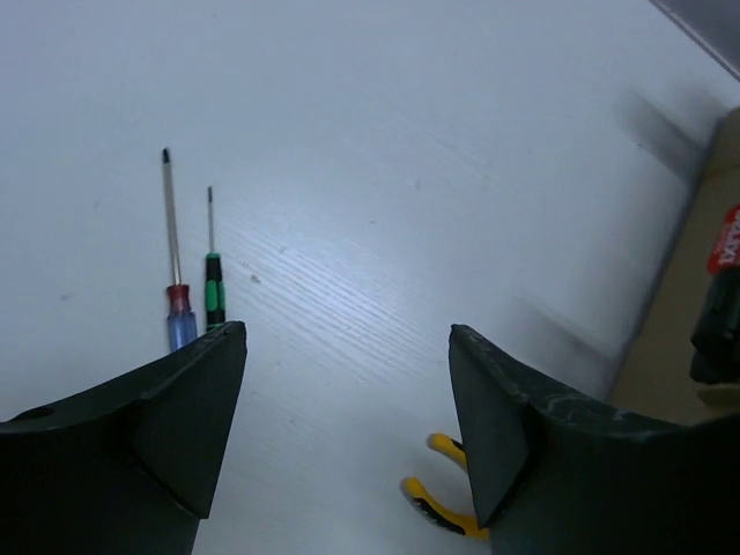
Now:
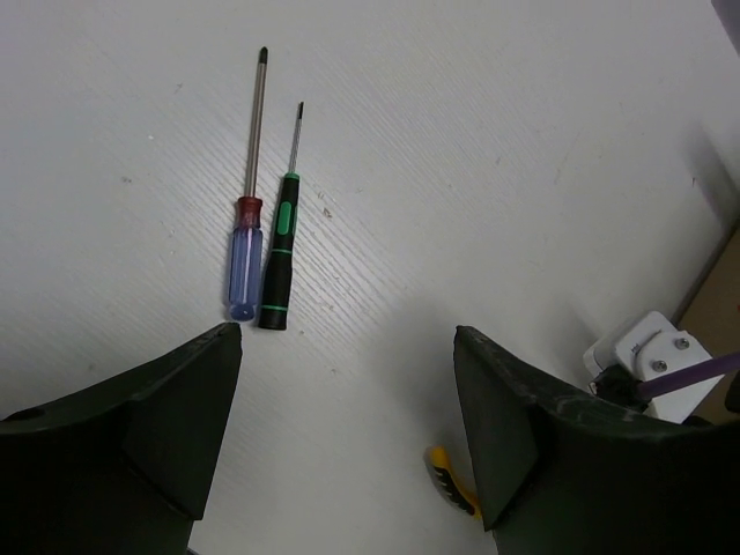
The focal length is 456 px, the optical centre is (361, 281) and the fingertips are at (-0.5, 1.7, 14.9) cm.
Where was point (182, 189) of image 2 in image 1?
[115, 292]
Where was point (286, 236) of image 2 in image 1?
[216, 311]
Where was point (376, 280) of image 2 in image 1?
[317, 328]
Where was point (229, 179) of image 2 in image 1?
[156, 273]
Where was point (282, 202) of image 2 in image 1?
[208, 281]
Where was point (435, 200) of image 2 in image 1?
[362, 239]
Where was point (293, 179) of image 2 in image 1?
[213, 259]
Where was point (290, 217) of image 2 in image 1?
[217, 293]
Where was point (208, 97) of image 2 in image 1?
[123, 206]
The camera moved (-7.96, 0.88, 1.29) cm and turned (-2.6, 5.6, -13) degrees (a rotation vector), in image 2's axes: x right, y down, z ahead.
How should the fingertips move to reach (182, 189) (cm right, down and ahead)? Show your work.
In image 1: (115, 292)
Lens distortion: small
Corrected for the turn = (115, 292) rotated by (2.6, -5.6, 13) degrees = (60, 207)
Disparity in x = 60 − 182 = -122 px
Pixels from centre = 60 − 361 = -301 px
Depth = (focal length × move right − pixels from centre × move ahead) ÷ disparity = (456 × (-7.96) − (-301) × 1.29) ÷ (-122) = (-3629.76 − (-388.29)) ÷ (-122) = -3241.47 ÷ (-122) = 26.6 cm
Right of the camera = (x − centre x) × depth ÷ focal length = (182 − 361) × 26.6 ÷ 456 = -10.4 cm
Down from the camera = (y − centre y) × depth ÷ focal length = (189 − 281) × 26.6 ÷ 456 = -5.4 cm
From the fingertips = (right, down, depth) − fingertips = (-10.4, -5.4, 26.6) − (-0.5, 1.7, 14.9) = (-9.9, -7.1, 11.7) cm
Would the fingertips close on that exact spot? no
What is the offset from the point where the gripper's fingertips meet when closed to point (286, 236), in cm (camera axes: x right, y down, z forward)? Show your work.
In image 1: (216, 311)
Lens distortion: small
Corrected for the turn = (216, 311) rotated by (2.6, -5.6, 13) degrees = (165, 251)
Disparity in x = 165 − 286 = -121 px
Pixels from centre = 165 − 361 = -196 px
Depth = (focal length × move right − pixels from centre × move ahead) ÷ disparity = (456 × (-7.96) − (-196) × 1.29) ÷ (-121) = (-3629.76 − (-252.84)) ÷ (-121) = -3376.92 ÷ (-121) = 27.9 cm
Right of the camera = (x − centre x) × depth ÷ focal length = (286 − 361) × 27.9 ÷ 456 = -4.6 cm
Down from the camera = (y − centre y) × depth ÷ focal length = (236 − 281) × 27.9 ÷ 456 = -2.8 cm
From the fingertips = (right, down, depth) − fingertips = (-4.6, -2.8, 27.9) − (-0.5, 1.7, 14.9) = (-4.1, -4.5, 13.0) cm
Would the fingertips close on that exact spot? no
